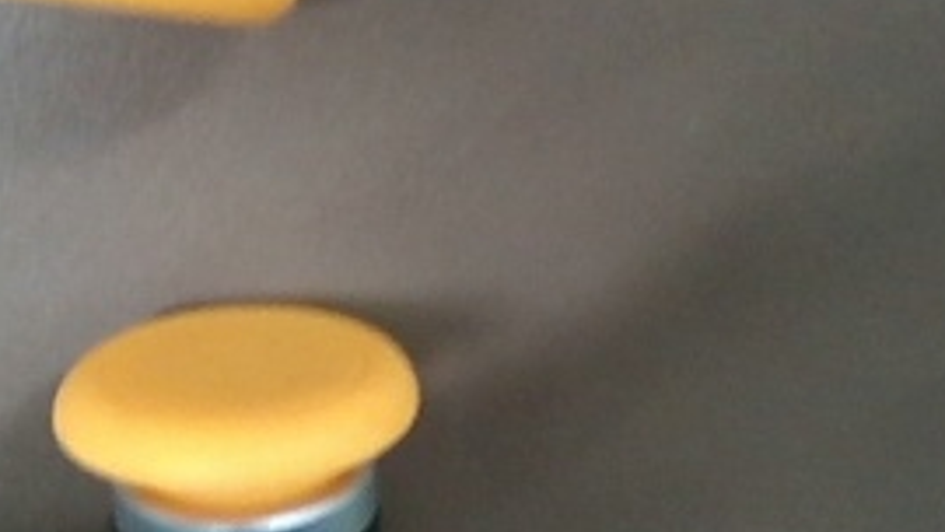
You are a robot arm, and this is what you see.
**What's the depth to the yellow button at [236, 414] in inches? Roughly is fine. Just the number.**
5

